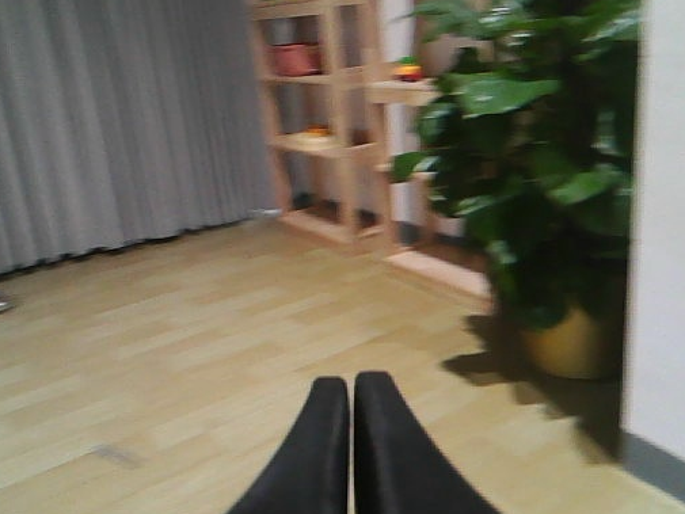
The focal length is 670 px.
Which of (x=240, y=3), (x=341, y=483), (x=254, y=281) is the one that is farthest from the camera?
(x=240, y=3)

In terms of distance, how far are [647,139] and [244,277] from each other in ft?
6.428

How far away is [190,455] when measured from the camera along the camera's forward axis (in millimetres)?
1747

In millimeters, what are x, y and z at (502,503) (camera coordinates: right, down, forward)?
(353, 545, 1498)

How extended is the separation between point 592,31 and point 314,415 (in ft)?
5.577

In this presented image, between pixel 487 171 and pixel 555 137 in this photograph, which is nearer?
pixel 555 137

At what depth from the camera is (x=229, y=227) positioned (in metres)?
3.697

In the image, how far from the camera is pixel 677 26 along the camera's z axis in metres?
1.207

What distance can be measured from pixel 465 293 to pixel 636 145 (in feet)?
3.510

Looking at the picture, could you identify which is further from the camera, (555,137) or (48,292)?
(48,292)

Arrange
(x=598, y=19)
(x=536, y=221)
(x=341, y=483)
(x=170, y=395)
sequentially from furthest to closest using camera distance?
(x=170, y=395), (x=536, y=221), (x=598, y=19), (x=341, y=483)

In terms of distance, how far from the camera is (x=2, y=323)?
8.740ft

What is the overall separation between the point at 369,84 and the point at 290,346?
111.8 centimetres

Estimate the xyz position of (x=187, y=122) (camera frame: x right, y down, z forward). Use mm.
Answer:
(-789, -686, 3455)

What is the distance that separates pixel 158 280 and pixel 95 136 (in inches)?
30.83

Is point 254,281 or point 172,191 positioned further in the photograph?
point 172,191

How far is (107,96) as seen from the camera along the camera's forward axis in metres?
3.207

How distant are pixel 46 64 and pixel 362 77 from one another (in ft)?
4.645

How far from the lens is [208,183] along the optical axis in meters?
3.588

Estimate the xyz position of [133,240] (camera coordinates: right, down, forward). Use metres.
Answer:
(-1.059, -0.082, 3.440)

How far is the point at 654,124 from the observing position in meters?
1.294

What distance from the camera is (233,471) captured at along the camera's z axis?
1670 millimetres

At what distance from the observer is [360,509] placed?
10.8cm
